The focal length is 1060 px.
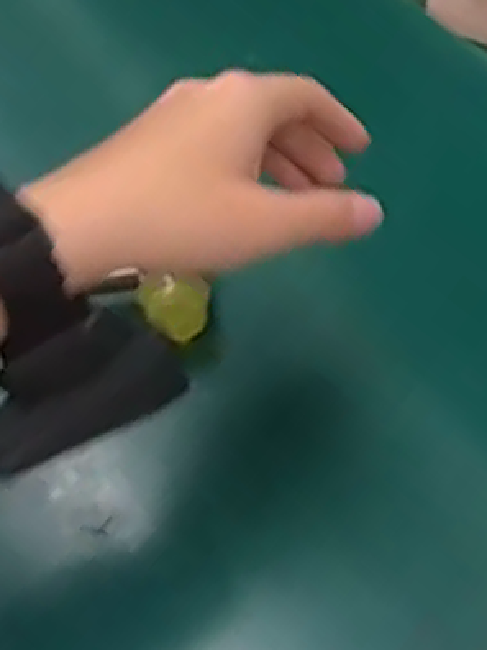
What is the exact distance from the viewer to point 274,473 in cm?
50.7

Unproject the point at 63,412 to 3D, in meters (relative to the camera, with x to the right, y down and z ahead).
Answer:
(-0.056, 0.027, 0.339)

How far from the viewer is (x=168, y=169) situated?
1.183 ft

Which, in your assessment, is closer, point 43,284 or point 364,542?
point 43,284

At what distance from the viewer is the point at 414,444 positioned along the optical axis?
50.8 centimetres

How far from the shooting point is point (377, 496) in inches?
19.86

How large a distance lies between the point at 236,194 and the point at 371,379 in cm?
17.3

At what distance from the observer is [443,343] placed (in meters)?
0.512

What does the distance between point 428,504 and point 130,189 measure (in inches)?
9.16

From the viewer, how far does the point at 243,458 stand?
506 millimetres

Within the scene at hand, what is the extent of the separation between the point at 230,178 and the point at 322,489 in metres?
0.192

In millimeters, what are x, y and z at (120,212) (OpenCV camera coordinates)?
(-40, -37, 352)

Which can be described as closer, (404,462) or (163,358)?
(163,358)

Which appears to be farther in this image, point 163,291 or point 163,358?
point 163,291

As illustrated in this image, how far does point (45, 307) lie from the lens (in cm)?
35.3

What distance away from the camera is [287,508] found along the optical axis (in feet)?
1.650

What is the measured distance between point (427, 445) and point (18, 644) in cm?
20.2

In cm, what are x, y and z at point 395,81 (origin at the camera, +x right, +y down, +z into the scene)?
(13.3, -21.2, 90.8)

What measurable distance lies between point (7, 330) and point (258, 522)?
192 mm

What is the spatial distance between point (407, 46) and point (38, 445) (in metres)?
0.654

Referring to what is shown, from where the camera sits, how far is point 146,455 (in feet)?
1.603
